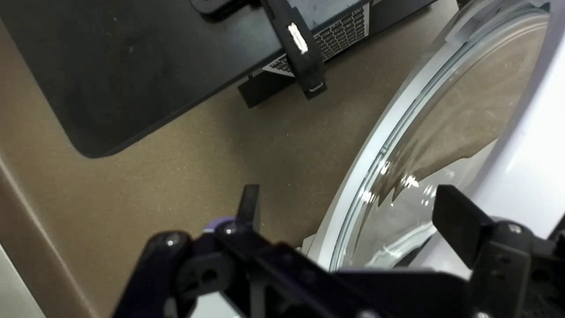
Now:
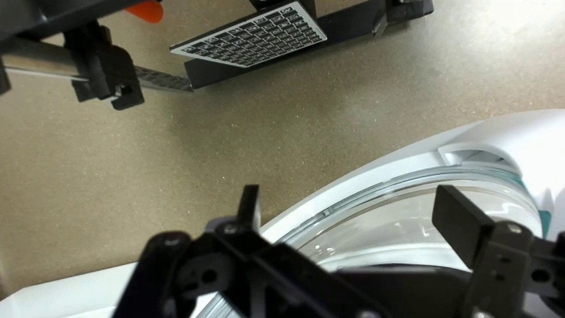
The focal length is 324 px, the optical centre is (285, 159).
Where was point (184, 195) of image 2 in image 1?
hidden
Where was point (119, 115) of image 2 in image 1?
[181, 149]
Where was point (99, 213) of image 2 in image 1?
hidden
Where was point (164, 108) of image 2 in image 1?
[222, 133]
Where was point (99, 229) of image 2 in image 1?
hidden
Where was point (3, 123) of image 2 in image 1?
[76, 181]
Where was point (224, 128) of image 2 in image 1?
[280, 139]
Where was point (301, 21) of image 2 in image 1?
[361, 19]
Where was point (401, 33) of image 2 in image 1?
[425, 16]
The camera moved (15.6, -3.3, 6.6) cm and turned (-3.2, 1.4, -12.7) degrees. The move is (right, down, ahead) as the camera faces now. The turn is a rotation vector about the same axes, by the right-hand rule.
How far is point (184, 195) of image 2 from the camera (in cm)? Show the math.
Same point in image 1: hidden, so can't triangulate
Depth by eye: about 95.5 cm
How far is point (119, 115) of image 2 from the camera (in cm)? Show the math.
Same point in image 1: (181, 149)
Lens distortion: small
Corrected for the turn = (181, 149) rotated by (3.2, -1.4, 12.7) degrees = (179, 107)
Shift in x = 179 - 119 = 60 px
Pixels from centre = 179 - 285 = -106 px
Depth = (focal length * move right - pixels from centre * move ahead) / shift = (324 * 15.6 - (-106) * 6.6) / 60 = (5054.4 - (-699.6)) / 60 = 5754 / 60 = 95.9 cm
